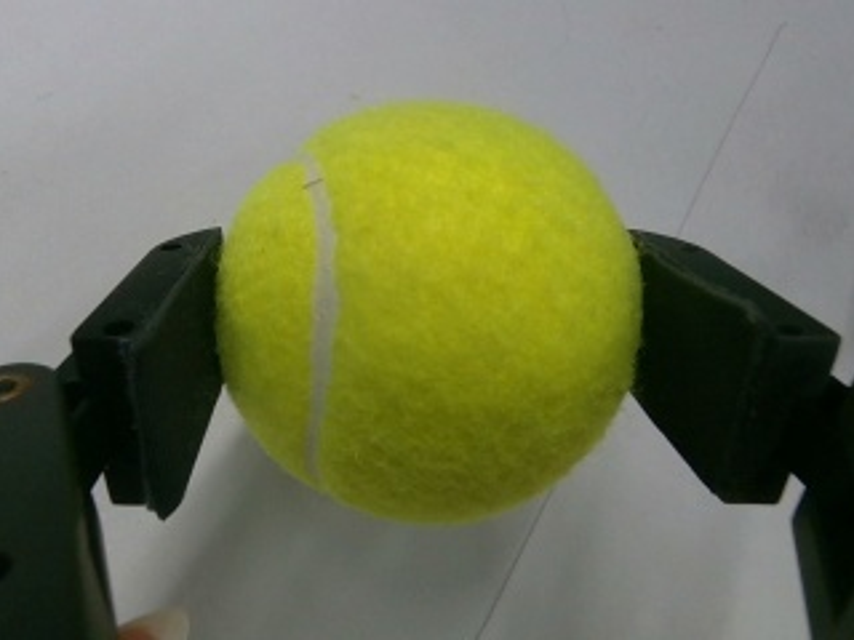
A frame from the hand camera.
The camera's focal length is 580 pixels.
gripper opening for the tennis ball at (428, 326) = 6.7 cm
the tennis ball at (428, 326) range from camera = 7.7 cm
